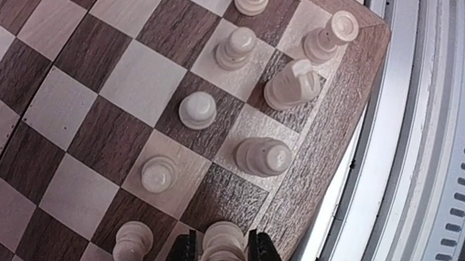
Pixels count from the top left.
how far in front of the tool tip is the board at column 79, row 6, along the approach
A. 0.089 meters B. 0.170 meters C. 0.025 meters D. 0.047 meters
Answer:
A.
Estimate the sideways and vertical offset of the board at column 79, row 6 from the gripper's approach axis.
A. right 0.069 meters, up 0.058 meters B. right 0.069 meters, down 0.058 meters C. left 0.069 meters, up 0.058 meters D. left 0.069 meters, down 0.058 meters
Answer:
C.
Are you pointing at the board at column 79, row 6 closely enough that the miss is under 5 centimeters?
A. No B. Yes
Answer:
A.
